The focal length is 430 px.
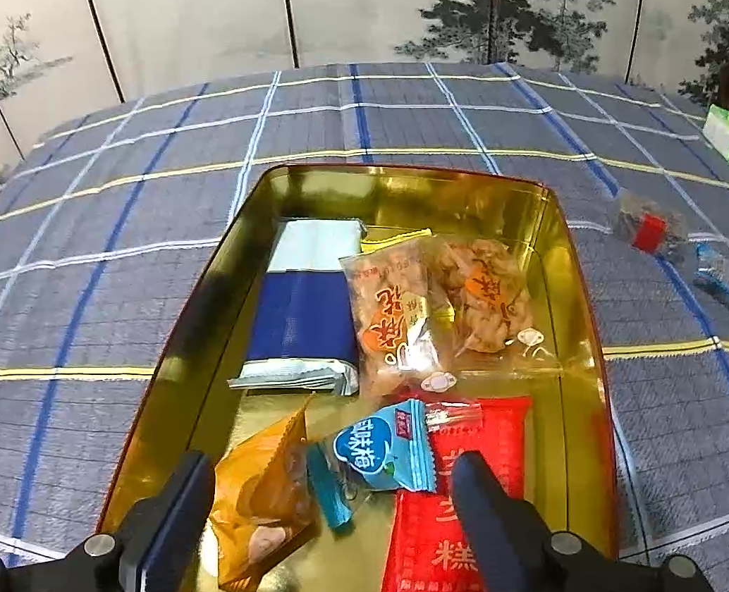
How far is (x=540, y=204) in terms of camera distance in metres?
0.242

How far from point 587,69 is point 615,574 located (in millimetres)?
1346

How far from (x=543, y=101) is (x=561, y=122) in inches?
2.45

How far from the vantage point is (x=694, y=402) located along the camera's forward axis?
19.0cm

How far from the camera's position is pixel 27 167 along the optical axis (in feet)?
1.491

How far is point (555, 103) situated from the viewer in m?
0.462

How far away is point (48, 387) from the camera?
0.686ft

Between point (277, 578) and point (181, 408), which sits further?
point (181, 408)

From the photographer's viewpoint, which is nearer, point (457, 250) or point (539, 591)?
point (539, 591)

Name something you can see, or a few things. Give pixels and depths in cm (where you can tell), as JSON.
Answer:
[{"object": "orange packet", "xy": [259, 501], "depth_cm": 13.3}, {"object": "gold-lined tin", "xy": [569, 263], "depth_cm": 20.1}, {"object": "red packet", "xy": [450, 515]}, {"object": "blue candy", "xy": [386, 448], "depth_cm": 15.2}]

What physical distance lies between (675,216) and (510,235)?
144 mm

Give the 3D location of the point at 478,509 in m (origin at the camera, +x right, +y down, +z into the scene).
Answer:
(0.027, 0.047, 0.088)

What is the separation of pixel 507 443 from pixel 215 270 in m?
0.156

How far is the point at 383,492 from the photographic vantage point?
17.0cm

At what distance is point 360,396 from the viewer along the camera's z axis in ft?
0.664

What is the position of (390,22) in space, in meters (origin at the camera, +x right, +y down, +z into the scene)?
(0.075, -0.685, 0.929)

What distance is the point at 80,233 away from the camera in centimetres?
31.6

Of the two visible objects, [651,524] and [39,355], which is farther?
[39,355]
